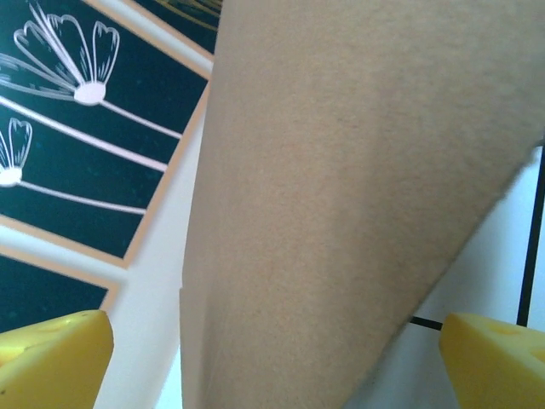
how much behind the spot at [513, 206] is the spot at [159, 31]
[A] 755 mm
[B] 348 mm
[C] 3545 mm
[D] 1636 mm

[B] 348 mm

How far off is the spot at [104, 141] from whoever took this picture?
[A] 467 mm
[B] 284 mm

[A] 467 mm

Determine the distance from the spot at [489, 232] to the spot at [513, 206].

16 mm.

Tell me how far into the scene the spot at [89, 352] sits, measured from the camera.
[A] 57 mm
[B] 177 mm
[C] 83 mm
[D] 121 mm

[C] 83 mm

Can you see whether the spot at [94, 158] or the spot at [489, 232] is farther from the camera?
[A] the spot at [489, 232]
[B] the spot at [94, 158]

[B] the spot at [94, 158]

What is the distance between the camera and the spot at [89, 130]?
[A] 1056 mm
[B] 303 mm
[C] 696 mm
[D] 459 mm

[D] 459 mm

